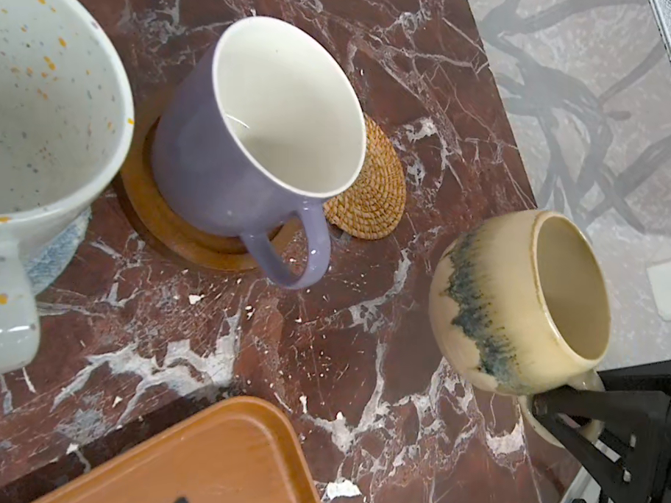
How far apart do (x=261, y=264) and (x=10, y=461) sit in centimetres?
13.0

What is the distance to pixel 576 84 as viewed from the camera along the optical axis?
59.9 centimetres

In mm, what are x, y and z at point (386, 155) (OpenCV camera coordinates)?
(47, -77, 426)

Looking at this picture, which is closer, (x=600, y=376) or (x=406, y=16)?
(x=600, y=376)

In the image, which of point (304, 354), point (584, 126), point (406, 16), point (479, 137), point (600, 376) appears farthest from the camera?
point (584, 126)

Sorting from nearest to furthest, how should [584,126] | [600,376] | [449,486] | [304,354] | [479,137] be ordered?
[600,376] < [304,354] < [449,486] < [479,137] < [584,126]

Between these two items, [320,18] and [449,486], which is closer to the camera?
[449,486]

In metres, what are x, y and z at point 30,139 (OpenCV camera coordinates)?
(-0.134, -0.047, 0.257)

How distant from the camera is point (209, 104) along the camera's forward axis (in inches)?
9.10

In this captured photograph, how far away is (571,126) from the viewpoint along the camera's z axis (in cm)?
61.5

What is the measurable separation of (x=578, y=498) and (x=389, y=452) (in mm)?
277

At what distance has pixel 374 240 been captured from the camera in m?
0.398

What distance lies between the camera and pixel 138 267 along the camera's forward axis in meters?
0.286

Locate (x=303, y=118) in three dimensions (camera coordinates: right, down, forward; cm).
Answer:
(-1.6, -7.3, 30.2)

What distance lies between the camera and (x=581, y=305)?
292mm

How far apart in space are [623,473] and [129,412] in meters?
0.255

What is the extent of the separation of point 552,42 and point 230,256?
0.529 m

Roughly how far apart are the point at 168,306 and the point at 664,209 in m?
0.563

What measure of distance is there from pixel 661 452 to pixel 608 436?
0.052m

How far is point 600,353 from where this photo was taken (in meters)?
0.256

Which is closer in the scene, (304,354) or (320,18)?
(304,354)

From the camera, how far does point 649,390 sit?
9.80 inches

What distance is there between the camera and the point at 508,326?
0.245 metres
